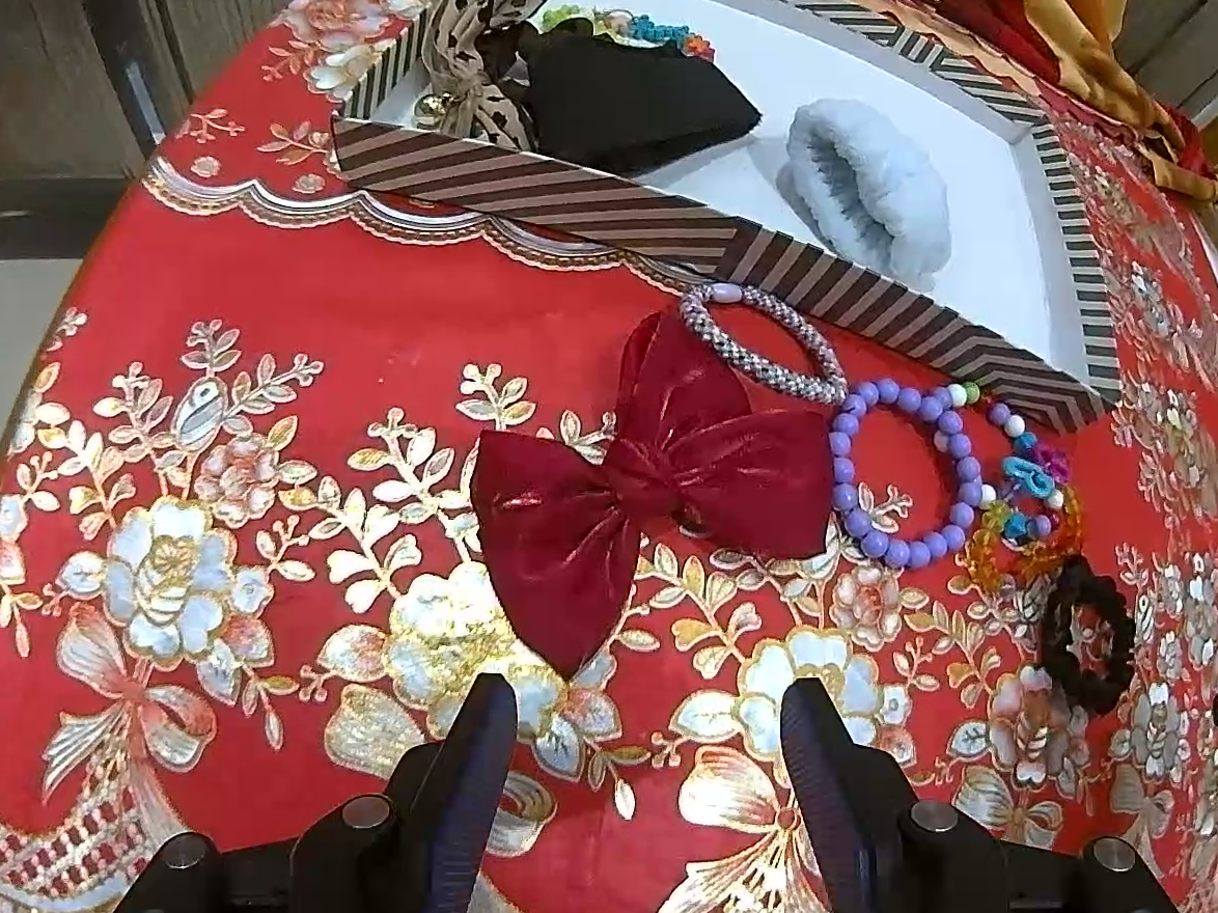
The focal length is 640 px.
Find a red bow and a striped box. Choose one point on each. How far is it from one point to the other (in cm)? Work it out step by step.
Red bow: at (691, 455), depth ~ 17.8 cm
Striped box: at (403, 160), depth ~ 17.9 cm
Offset across the image ~ 14.3 cm
Depth offset = 17.9 - 17.8 = 0.1 cm
Total distance = sqrt(offset across the image**2 + depth offset**2) = sqrt(14.3**2 + 0.1**2) = 14.3 cm
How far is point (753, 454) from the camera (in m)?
0.182
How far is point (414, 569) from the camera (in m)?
0.174
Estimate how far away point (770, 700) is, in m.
0.189
